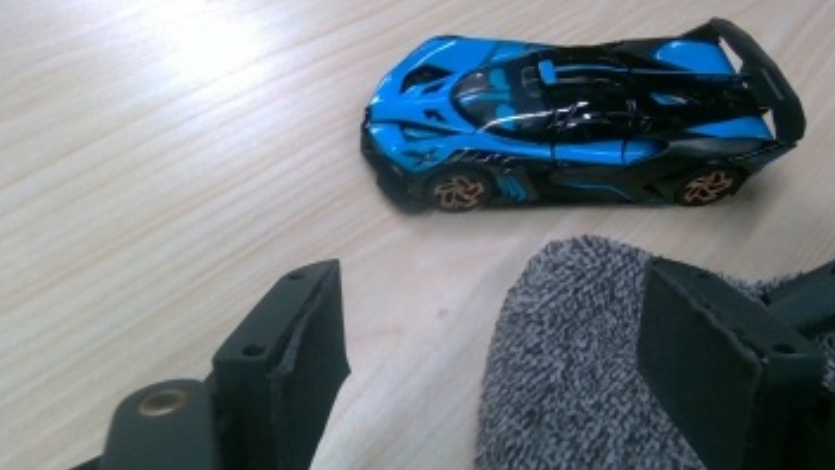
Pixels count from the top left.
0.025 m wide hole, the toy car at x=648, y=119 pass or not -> No
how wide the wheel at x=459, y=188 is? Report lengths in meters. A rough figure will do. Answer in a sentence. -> In reality, the wheel at x=459, y=188 is 0.02 m wide.
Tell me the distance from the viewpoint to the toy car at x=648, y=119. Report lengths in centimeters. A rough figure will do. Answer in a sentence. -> The camera sees the toy car at x=648, y=119 at a depth of 17 cm.
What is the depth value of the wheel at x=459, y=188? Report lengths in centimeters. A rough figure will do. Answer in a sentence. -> Relative to the camera, the wheel at x=459, y=188 sits at a depth of 17 cm.
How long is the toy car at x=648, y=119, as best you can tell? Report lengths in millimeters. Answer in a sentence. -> The object referred to as the toy car at x=648, y=119 is roughly 151 mm long.
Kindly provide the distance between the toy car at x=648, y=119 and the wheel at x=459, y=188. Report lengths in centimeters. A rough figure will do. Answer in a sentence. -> The wheel at x=459, y=188 lies at a distance from the toy car at x=648, y=119 of about 7 cm.
